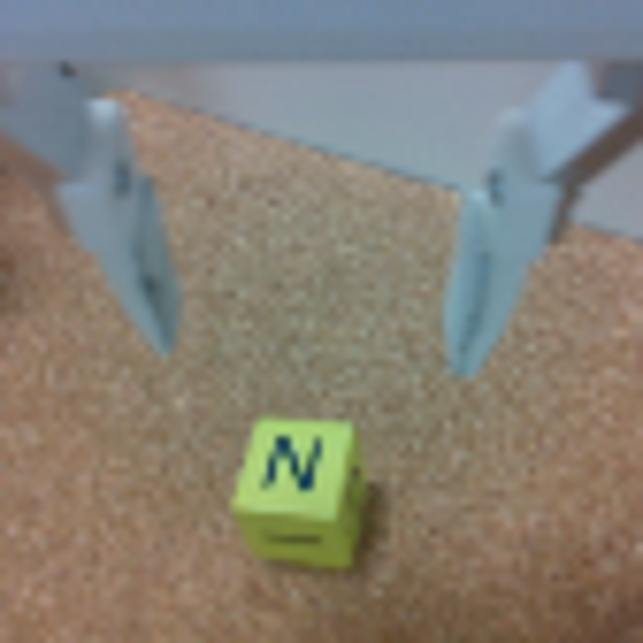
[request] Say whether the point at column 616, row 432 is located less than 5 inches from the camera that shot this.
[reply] no
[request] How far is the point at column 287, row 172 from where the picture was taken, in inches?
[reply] Approximately 16.4 inches.
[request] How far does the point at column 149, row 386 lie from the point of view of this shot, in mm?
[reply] Around 334 millimetres.
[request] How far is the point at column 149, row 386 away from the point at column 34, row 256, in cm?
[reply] approx 11.3 centimetres
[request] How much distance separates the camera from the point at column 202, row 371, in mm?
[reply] That's 336 millimetres.
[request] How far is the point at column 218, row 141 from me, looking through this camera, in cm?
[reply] I'd estimate 44.3 centimetres.
